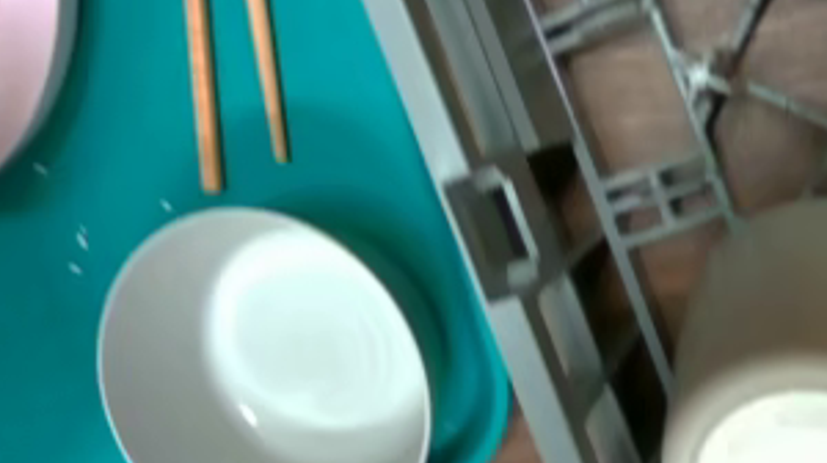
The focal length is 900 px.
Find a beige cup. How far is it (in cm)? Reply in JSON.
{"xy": [825, 412], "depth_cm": 15.8}
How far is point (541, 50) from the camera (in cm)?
27.0
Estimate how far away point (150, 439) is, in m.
0.310
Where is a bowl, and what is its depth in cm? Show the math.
Position in the image: (263, 362)
Opposite edges: (100, 387), (428, 387)
Size in pixels = 428 − 100 = 328 px
Real size ≈ 11.1 cm
Distance = focal length × real size / size in pixels = 900 × 11.1 / 328 = 30.5 cm
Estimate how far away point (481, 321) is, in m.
0.298
